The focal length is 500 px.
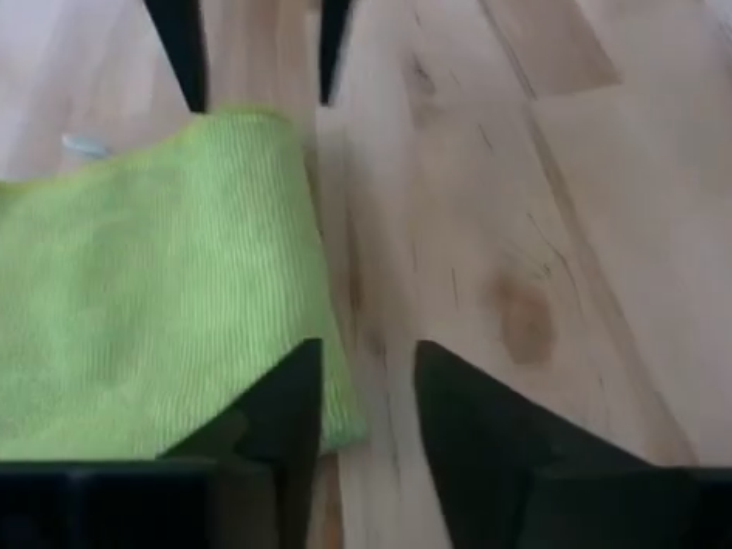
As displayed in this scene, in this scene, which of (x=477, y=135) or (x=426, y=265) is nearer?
(x=426, y=265)

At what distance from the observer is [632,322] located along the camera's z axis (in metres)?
0.165

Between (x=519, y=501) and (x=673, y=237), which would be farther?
(x=673, y=237)

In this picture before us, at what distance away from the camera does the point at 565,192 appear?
19.4cm

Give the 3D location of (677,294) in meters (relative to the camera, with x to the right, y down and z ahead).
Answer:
(0.100, 0.007, 0.168)

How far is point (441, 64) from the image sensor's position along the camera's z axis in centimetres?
24.1

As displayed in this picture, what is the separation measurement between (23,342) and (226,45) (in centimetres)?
18.7

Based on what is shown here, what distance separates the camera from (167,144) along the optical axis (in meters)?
0.232

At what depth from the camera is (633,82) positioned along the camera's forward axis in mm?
218

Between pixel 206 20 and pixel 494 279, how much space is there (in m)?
0.235

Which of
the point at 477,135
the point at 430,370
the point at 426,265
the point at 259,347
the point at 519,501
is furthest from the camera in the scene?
the point at 477,135

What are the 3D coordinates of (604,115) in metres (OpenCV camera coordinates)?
(0.097, -0.065, 0.211)

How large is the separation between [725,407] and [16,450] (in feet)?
0.734

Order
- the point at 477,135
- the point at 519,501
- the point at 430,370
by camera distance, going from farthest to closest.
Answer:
the point at 477,135 → the point at 430,370 → the point at 519,501

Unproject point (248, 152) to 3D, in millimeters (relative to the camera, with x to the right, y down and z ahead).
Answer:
(-47, -49, 198)

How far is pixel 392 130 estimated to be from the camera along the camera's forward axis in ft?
0.732

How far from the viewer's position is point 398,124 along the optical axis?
224 mm

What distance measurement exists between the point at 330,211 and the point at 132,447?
113 mm

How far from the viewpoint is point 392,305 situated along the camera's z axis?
0.587ft

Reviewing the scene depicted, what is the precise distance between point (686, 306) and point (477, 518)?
128 mm

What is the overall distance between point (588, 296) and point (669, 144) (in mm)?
76

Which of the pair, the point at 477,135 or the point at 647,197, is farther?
the point at 477,135

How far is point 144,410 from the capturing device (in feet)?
0.537
